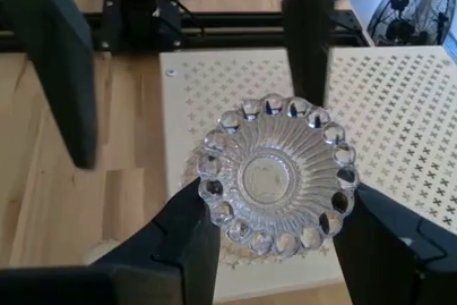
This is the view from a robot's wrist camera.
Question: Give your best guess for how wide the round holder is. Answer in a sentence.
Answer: Side to side, the width of the round holder is about 3.8 centimeters.

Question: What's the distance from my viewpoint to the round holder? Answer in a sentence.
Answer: The range from the camera to the round holder is 8.9 centimeters.

